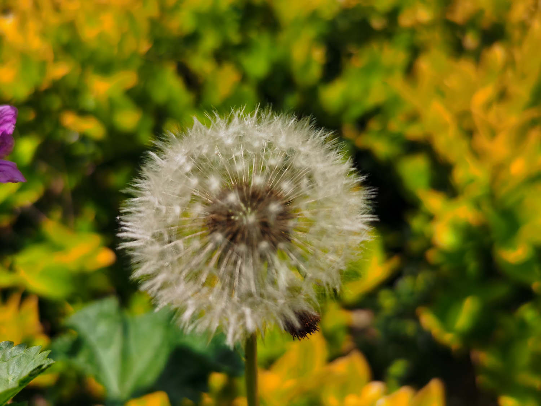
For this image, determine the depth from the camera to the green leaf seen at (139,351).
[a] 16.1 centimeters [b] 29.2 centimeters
a
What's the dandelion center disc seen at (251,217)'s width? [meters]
0.015 meters
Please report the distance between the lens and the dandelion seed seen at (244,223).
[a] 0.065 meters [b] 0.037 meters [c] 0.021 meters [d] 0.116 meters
d
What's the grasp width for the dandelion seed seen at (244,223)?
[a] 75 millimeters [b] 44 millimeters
b
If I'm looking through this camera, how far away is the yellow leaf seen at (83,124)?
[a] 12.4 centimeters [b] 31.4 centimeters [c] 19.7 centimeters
c
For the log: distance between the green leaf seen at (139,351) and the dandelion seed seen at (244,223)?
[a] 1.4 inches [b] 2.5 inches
b
